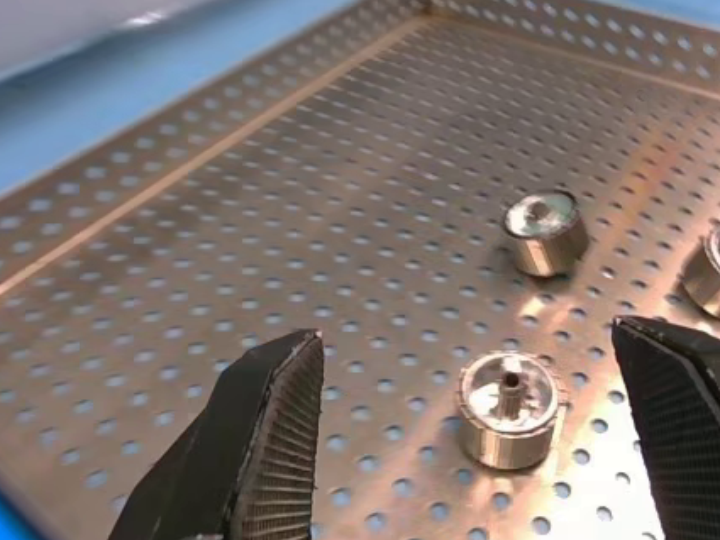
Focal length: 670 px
Tell me how far into the scene the surface at x=642, y=388 sits, measured from the camera. Close to 97 mm.
Let me know the depth of the surface at x=168, y=518. Looks like 65 mm.
Please tell me whether the surface at x=361, y=188 or the small shiny metal rollers at x=507, y=408 is farther from the camera. That would be the surface at x=361, y=188.
